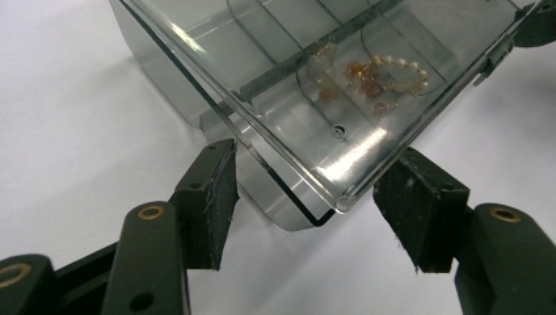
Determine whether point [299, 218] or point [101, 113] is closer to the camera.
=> Point [299, 218]
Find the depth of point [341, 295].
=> Approximately 132 millimetres
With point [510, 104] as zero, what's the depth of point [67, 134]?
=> Approximately -78 millimetres
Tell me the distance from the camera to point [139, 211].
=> Approximately 67 millimetres
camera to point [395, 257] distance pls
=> Approximately 145 millimetres
